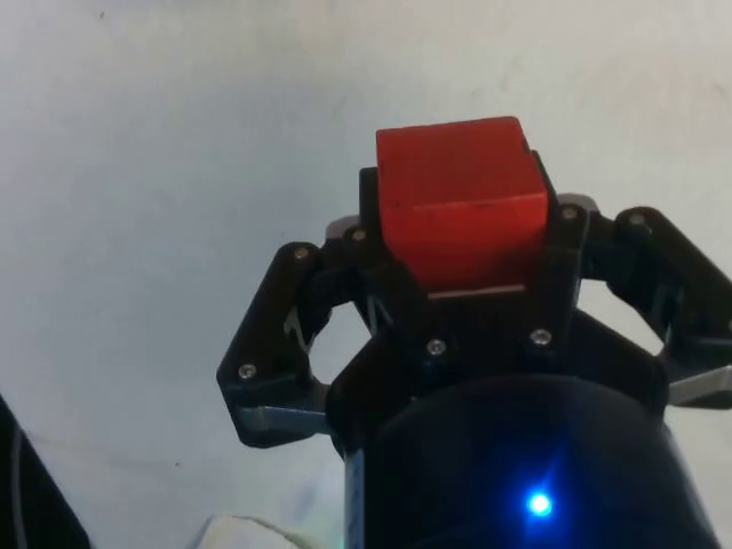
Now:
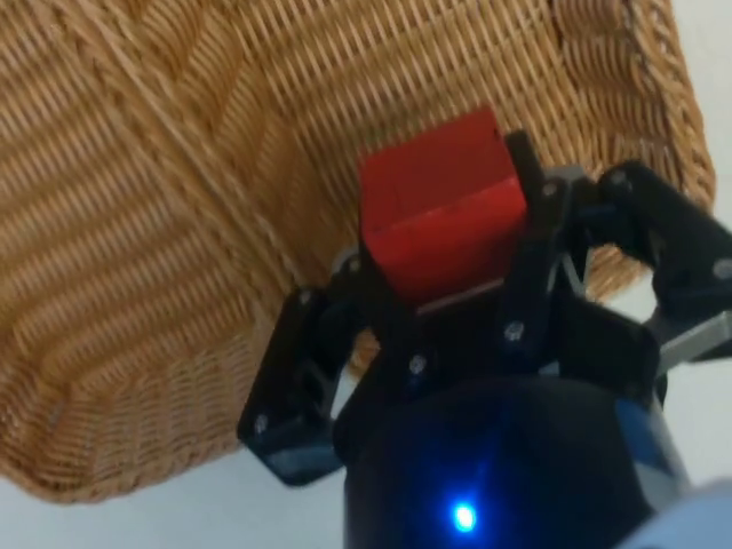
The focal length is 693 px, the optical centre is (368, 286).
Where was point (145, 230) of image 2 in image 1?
out of view
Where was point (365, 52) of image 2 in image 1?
out of view
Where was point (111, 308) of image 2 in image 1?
out of view
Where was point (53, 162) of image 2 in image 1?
out of view
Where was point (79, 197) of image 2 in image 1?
out of view
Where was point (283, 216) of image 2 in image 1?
out of view
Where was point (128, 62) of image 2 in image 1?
out of view
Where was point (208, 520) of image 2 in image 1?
[177, 146]
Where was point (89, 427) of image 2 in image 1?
out of view
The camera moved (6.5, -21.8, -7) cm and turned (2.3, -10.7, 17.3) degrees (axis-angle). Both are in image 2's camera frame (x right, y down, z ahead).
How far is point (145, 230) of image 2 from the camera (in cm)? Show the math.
Same point in image 1: out of view, so can't triangulate
Depth by eye ≈ 36.7 cm
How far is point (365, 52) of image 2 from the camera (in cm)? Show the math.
Same point in image 1: out of view, so can't triangulate
Depth by eye ≈ 31.7 cm
